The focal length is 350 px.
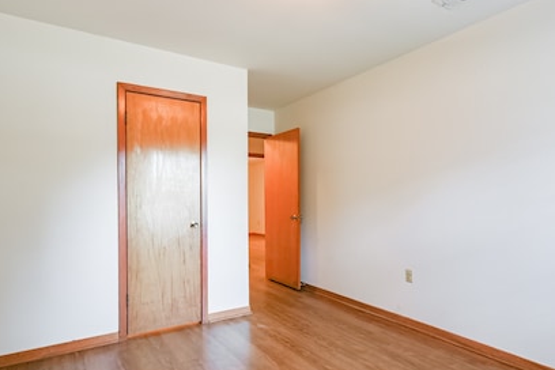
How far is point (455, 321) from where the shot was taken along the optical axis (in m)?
2.71

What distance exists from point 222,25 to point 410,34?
150cm

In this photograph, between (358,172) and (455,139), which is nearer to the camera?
(455,139)

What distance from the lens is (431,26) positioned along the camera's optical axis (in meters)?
2.69

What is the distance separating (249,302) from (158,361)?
1.35m

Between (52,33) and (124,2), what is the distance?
30.7 inches

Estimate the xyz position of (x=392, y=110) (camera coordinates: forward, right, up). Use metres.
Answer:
(3.37, 1.13, 0.72)

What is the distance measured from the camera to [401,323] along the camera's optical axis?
10.3 ft

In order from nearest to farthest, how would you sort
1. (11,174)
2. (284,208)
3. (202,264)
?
(11,174) → (202,264) → (284,208)

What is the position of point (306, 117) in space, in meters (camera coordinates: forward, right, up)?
(4.62, 0.40, 0.88)

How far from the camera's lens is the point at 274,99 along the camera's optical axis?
4729 millimetres

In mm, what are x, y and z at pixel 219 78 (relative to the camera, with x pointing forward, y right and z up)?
(3539, -553, 1044)

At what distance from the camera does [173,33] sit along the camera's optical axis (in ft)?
9.52

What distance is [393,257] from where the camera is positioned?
10.8 feet

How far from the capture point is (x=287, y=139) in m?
4.65

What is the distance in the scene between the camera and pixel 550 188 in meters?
2.17

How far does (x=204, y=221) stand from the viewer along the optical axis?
3.38 meters

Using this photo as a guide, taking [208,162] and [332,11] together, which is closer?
[332,11]

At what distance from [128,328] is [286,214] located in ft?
7.62

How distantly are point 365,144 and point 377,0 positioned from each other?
1591 millimetres

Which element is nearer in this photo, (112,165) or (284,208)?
(112,165)

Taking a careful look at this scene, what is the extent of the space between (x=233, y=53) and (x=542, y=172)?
8.69ft

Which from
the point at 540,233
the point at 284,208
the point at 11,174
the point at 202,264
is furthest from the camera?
the point at 284,208
